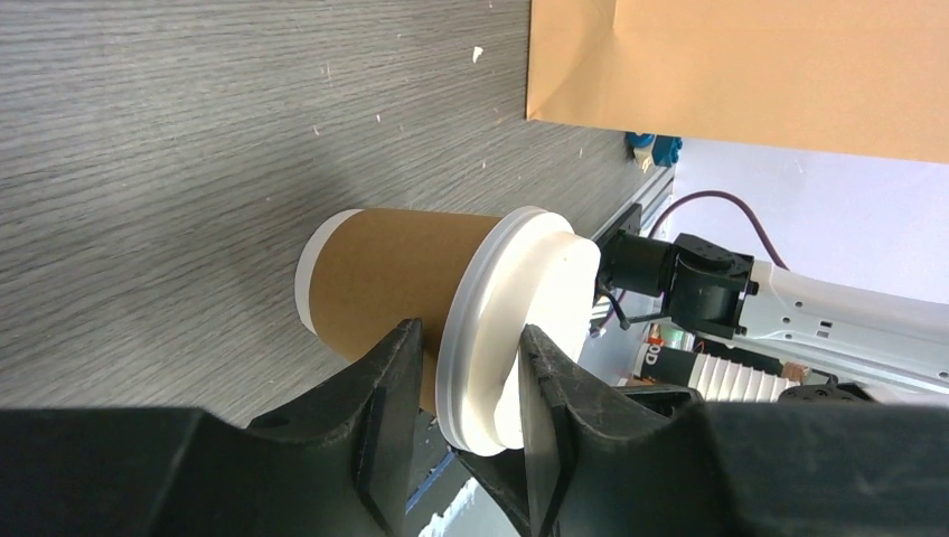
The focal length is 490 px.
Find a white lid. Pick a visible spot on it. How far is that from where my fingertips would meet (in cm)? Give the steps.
Where the fingertips would meet: pixel (466, 329), depth ~ 14.9 cm
White lid: pixel (525, 285), depth ~ 14.6 cm
Ahead = object depth - fingertip depth = 14.6 - 14.9 = -0.3 cm
Right of the fingertips ~ 1.8 cm
Down from the fingertips ~ -1.4 cm
Total distance = sqrt(ahead**2 + right**2 + down**2) = sqrt((-0.3)**2 + 1.8**2 + (-1.4)**2) = 2.3 cm
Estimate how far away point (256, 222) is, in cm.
17.5
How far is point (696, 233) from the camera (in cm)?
79.9
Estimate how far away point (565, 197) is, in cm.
41.7
